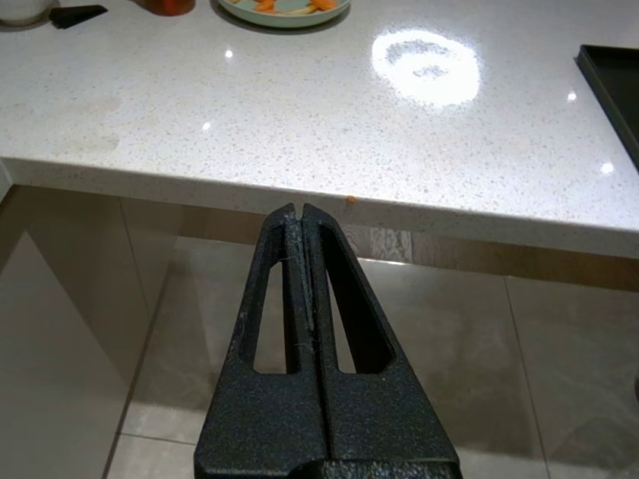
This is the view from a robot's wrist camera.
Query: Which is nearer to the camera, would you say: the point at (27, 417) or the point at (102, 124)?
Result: The point at (102, 124), by the look of it.
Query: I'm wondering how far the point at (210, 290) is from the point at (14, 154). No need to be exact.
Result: Best guess: 0.98 meters.
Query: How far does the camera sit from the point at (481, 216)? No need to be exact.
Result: Maybe 0.47 meters.
